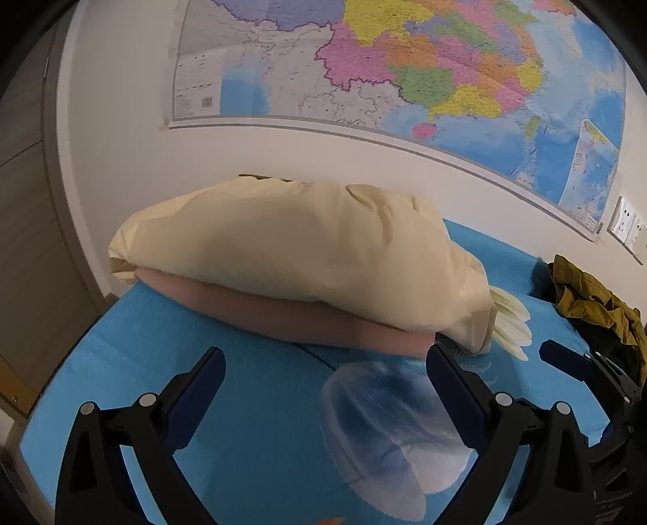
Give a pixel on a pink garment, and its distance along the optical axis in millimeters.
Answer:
(282,313), 192 millimeters

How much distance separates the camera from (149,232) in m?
0.215

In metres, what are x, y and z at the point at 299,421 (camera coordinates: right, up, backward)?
(-0.017, -0.102, -0.154)

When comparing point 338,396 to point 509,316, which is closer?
point 338,396

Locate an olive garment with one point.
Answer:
(590,299)

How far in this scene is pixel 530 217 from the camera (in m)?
0.301

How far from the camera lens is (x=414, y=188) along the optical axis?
34.6 centimetres

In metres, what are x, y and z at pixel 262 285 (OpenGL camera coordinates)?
(-0.044, -0.006, -0.176)

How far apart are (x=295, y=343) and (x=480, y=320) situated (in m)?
0.174

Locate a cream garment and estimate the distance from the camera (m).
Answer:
(291, 254), 0.178 m

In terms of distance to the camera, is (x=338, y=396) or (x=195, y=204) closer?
(x=338, y=396)

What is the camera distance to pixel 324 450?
0.139 m

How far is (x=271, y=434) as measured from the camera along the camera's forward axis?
0.471 ft

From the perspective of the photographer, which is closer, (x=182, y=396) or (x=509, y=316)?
(x=182, y=396)

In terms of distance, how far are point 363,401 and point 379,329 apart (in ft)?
0.192

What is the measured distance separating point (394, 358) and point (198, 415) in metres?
0.171

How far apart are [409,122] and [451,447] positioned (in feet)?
1.263

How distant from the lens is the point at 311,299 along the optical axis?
0.563 ft

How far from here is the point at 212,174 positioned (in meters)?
0.425

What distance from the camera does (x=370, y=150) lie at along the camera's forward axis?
1.090 feet

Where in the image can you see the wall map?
(404, 68)
